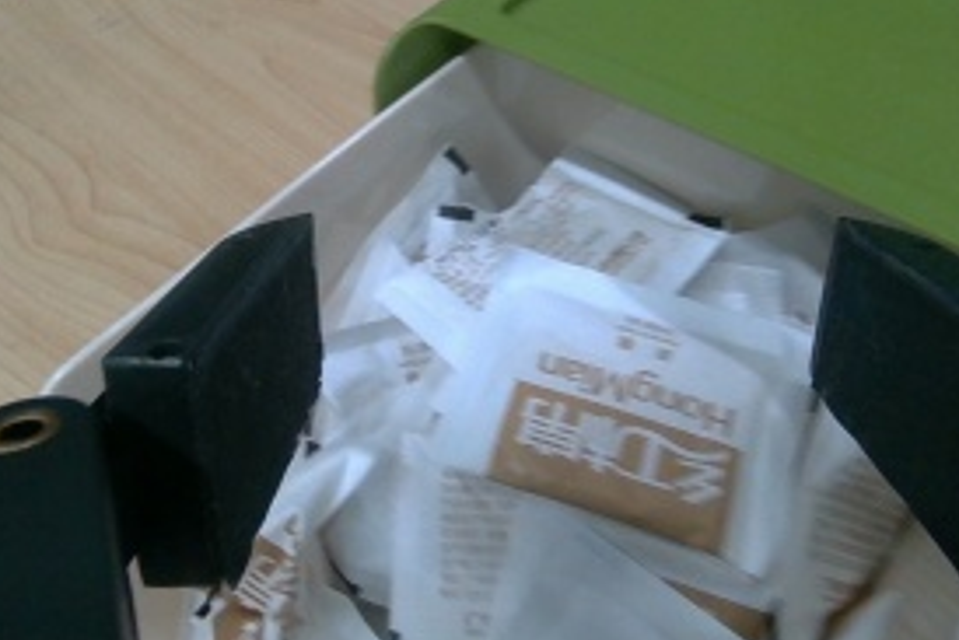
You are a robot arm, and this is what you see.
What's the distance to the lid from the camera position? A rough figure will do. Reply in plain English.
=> Estimated at 16 cm.
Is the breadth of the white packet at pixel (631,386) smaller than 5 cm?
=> no
